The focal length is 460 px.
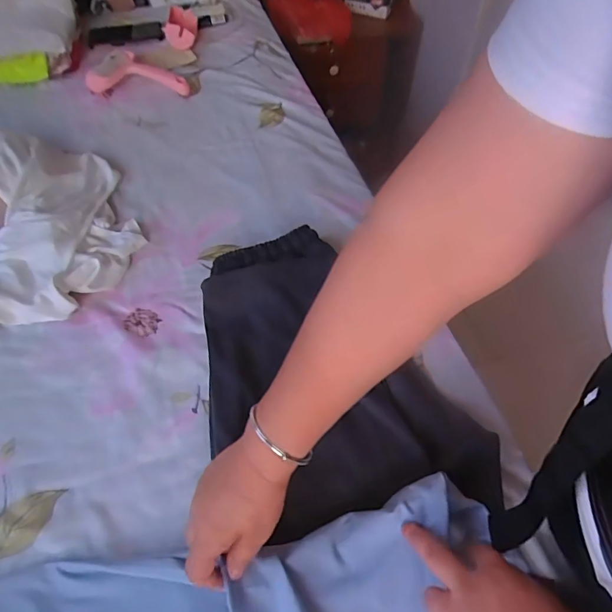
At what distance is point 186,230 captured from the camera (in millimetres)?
677

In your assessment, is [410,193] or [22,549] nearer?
[410,193]

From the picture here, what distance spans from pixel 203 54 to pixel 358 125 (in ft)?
2.44

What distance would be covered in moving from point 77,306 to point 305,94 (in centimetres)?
61.4

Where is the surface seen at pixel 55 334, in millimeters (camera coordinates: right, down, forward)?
(-305, 35, 561)

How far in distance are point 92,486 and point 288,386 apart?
0.894 feet

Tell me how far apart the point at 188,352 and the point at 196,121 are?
0.48m

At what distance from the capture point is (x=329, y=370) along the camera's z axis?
12.12 inches

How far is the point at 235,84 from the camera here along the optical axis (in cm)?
90.5

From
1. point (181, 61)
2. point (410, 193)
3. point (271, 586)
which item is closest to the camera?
point (410, 193)

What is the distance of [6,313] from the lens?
55.7 centimetres

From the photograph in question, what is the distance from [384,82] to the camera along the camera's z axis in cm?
150.7

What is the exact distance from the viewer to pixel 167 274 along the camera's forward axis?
628mm

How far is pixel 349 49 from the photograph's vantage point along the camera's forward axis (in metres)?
1.32

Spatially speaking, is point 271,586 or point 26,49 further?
point 26,49

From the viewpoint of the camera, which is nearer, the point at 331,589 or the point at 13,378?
the point at 331,589

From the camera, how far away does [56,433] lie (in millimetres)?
493

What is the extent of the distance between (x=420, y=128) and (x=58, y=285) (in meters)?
1.59

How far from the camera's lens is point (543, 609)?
300 millimetres

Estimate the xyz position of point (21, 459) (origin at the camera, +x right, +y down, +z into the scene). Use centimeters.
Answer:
(-29.4, 15.8, 47.5)

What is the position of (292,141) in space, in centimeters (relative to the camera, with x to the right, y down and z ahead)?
(-2.3, -28.7, 80.5)

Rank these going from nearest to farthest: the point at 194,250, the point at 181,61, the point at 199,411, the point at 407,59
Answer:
the point at 199,411 → the point at 194,250 → the point at 181,61 → the point at 407,59

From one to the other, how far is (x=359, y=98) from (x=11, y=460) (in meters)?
1.40
